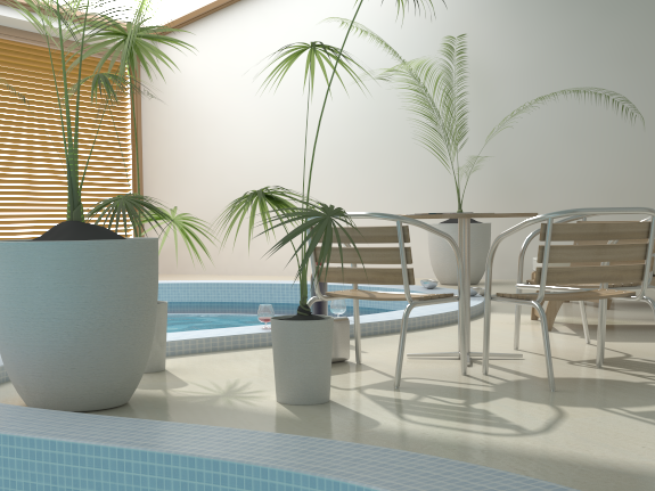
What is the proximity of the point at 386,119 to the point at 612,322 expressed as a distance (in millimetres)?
5908

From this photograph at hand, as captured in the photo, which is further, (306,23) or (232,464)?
(306,23)

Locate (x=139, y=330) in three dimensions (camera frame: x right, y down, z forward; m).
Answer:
(-0.70, 0.32, 3.72)

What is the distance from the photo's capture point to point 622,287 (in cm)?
505

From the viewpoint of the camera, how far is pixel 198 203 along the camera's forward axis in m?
13.5

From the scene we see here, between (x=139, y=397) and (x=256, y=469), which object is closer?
(x=256, y=469)

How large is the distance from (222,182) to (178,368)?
8625 millimetres

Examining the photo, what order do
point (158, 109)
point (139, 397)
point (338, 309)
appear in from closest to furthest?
point (139, 397) < point (338, 309) < point (158, 109)

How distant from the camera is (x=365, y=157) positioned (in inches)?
487

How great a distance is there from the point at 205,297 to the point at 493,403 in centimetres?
686

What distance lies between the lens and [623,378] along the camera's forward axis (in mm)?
4464

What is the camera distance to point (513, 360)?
504 cm

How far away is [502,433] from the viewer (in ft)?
10.9

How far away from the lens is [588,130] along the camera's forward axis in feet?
36.8

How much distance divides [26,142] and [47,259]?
9.19 m

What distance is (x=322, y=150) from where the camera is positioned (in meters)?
12.6

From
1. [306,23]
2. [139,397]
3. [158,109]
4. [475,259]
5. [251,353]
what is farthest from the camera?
[158,109]

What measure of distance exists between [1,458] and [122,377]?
79 centimetres

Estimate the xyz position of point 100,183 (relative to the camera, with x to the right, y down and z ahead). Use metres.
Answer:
(-3.05, -0.83, 13.42)

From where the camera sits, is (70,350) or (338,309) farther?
(338,309)

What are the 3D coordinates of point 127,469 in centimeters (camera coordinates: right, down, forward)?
(-56, 63, 277)

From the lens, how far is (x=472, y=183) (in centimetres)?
1179

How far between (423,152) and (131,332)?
28.5 feet
